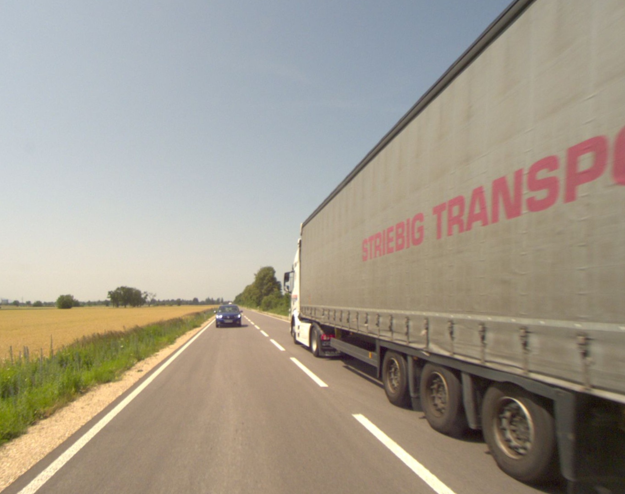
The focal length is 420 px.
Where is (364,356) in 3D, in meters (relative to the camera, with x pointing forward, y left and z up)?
(7.84, -0.94, -2.02)

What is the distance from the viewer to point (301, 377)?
910 centimetres

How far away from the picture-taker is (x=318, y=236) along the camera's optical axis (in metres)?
11.4

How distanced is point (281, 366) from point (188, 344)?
7375mm

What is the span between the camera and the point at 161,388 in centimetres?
772

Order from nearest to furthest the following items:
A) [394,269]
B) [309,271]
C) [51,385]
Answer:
[394,269] → [51,385] → [309,271]

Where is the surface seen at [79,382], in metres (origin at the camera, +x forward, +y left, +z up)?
(7.37, 4.61, -2.65)

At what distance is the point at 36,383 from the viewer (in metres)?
7.55

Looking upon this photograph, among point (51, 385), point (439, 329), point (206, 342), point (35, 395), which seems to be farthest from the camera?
point (206, 342)

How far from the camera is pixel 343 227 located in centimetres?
911

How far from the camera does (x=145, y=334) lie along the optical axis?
17842 millimetres

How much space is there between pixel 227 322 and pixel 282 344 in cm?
1075

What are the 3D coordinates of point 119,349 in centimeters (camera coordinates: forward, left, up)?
(1162, 585, -305)

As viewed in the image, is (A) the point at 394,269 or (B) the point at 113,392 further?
(B) the point at 113,392

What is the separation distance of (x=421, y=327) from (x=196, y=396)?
4135mm

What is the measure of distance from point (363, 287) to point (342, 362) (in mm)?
2637

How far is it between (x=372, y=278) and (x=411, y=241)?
152cm

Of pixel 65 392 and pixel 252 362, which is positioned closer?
pixel 65 392

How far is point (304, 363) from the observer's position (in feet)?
37.3

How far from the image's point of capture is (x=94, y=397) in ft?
24.0

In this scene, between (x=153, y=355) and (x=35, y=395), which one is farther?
(x=153, y=355)

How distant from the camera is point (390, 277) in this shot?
6.26 meters

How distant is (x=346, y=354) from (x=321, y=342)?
139 cm
